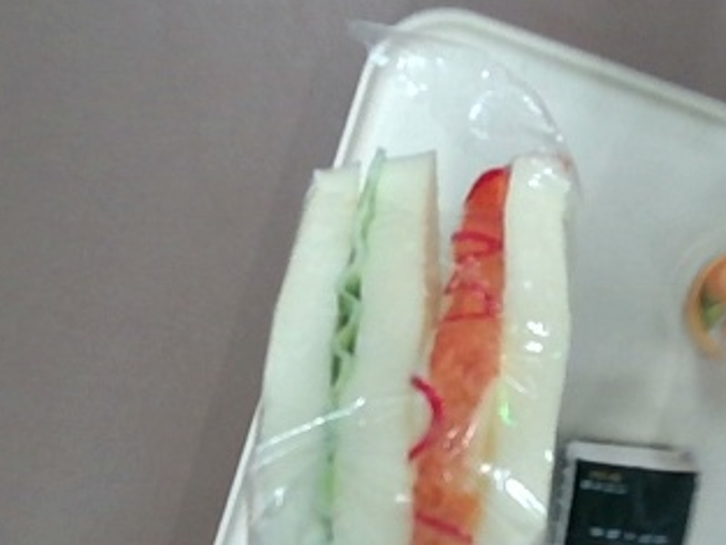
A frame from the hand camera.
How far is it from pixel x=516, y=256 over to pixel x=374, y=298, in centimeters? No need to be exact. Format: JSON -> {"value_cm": 3}
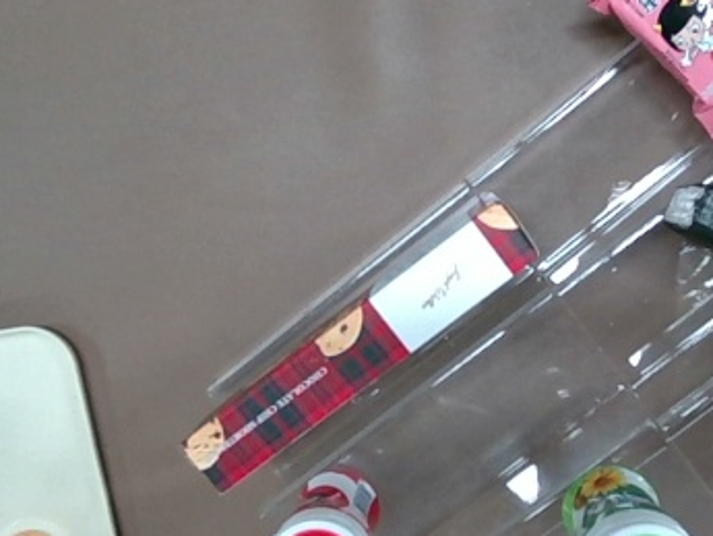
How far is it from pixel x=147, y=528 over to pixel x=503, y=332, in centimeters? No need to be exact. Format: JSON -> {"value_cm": 30}
